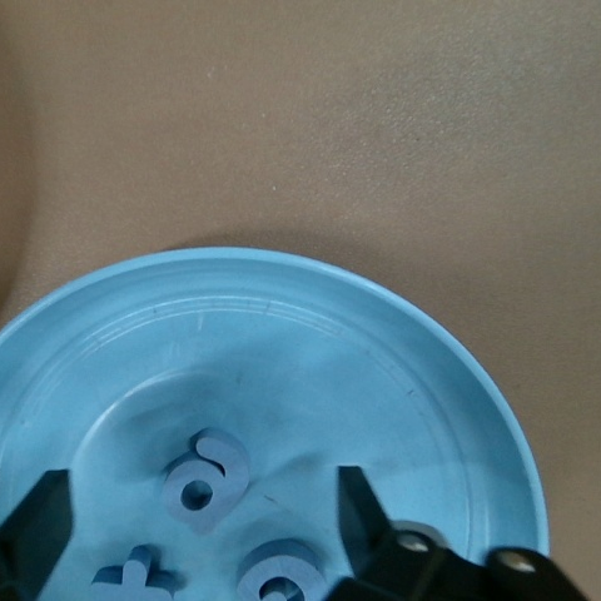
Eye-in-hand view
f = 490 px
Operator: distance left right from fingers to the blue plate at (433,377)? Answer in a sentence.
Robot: The left-right offset of the blue plate at (433,377) with respect to the end effector is 0.073 m right.
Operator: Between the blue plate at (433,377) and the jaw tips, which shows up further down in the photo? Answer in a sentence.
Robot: The jaw tips are further down in the photo.
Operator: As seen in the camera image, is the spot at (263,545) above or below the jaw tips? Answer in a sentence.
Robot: In the camera image, the spot at (263,545) is below the jaw tips.
